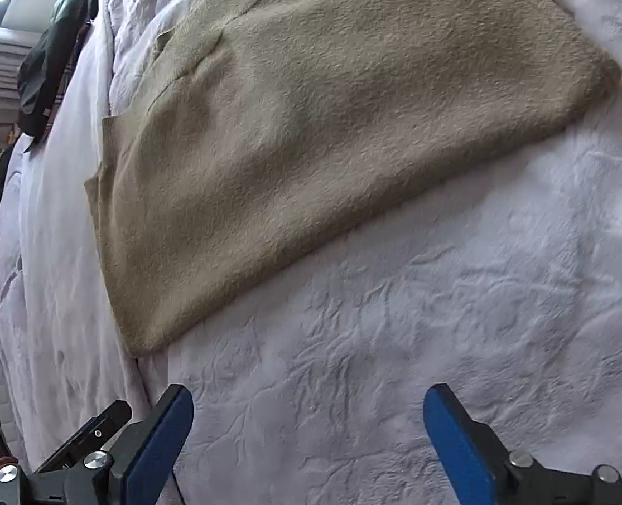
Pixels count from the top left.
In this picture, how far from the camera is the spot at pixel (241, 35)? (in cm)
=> Estimated at 22.9 cm.
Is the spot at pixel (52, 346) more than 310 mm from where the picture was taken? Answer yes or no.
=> Yes
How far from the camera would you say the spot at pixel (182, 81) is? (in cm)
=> Its depth is about 26.6 cm.
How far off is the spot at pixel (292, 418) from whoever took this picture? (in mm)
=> Looks like 188 mm.
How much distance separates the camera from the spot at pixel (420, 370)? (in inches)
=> 5.8 in, roughly.
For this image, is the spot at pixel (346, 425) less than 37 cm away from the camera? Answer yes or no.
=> Yes
